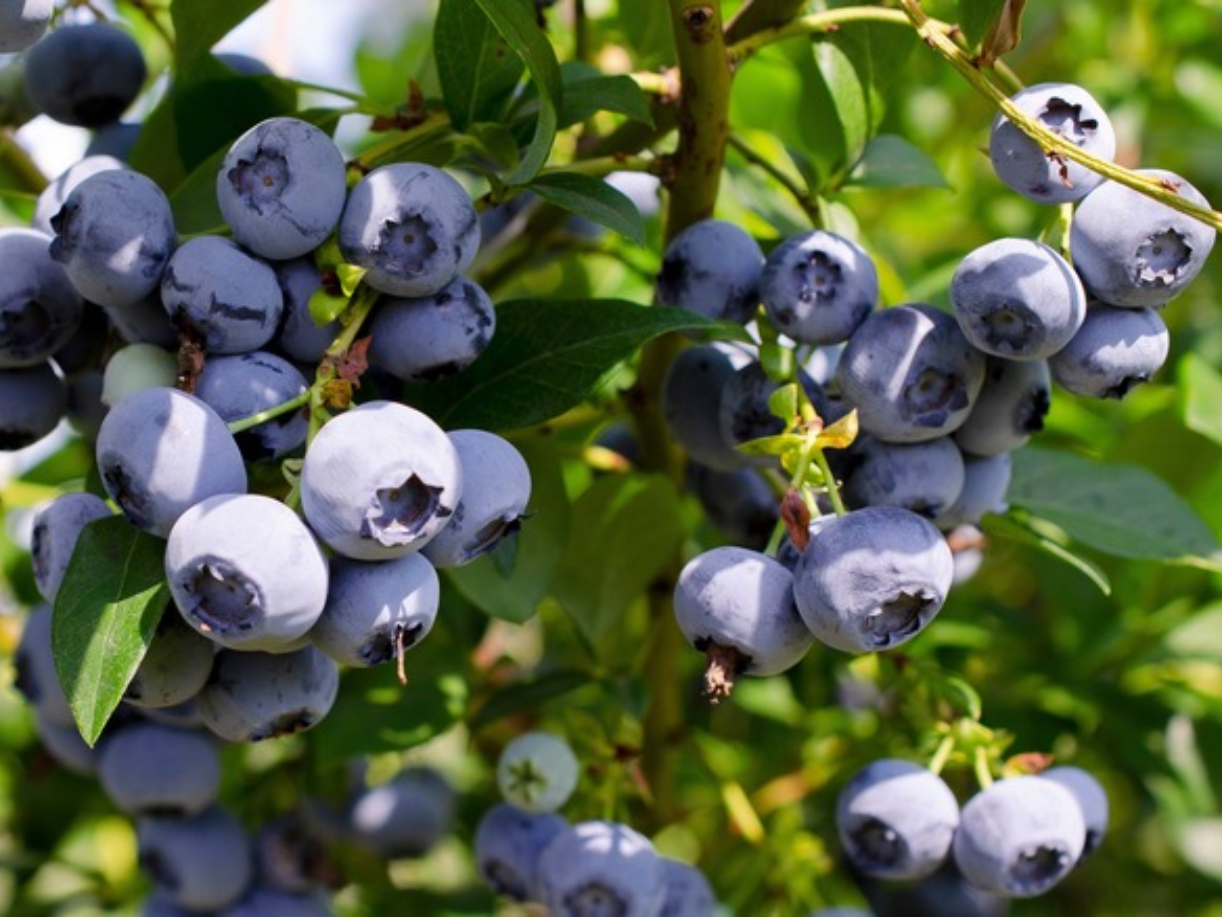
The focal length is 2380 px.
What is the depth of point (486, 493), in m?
0.23
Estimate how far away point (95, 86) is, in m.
0.29
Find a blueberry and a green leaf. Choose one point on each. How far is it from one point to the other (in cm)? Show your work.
Blueberry: pixel (873, 578), depth ~ 23.0 cm
Green leaf: pixel (549, 359), depth ~ 24.9 cm
Gap in the image plane ~ 3.8 cm
Depth gap = 24.9 - 23.0 = 1.9 cm
Distance = sqrt(gap in the image plane**2 + depth gap**2) = sqrt(3.8**2 + 1.9**2) = 4.2 cm
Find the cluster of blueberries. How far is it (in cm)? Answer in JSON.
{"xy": [904, 394], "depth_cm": 24.8}
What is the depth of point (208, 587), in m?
0.22
